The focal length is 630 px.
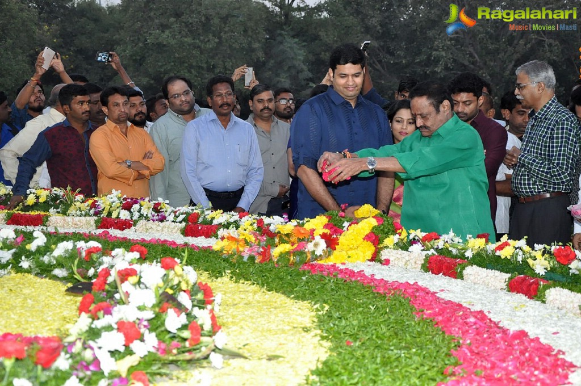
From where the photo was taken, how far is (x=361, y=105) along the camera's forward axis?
5.56 m

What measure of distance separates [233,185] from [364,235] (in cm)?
232

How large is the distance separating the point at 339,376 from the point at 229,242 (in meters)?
2.42

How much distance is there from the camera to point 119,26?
134 ft

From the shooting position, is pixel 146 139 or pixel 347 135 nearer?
pixel 347 135

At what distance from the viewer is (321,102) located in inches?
214

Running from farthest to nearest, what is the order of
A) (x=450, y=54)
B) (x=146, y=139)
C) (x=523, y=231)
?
(x=450, y=54)
(x=146, y=139)
(x=523, y=231)

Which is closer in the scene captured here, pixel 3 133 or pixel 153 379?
pixel 153 379

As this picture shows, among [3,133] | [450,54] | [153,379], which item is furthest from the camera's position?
[450,54]

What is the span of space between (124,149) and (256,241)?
8.77 feet

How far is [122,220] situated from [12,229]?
1.08m

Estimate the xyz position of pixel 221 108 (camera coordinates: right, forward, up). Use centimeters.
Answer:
(-80, 730, 98)

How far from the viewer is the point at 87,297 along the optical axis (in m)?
3.14

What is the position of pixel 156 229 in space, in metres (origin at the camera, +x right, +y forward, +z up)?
(-1.39, 6.60, -0.38)

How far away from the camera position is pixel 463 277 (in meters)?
4.81

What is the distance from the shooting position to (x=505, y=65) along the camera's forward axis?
3419 centimetres

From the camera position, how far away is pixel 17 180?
7.20 metres

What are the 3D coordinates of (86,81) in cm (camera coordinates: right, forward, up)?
(-313, 976, 172)

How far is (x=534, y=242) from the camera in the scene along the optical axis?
5.97 m

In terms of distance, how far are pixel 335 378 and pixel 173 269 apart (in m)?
1.10

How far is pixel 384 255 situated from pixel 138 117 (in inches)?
181

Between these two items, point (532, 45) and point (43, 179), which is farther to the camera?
point (532, 45)

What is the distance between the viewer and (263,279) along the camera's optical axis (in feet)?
14.9
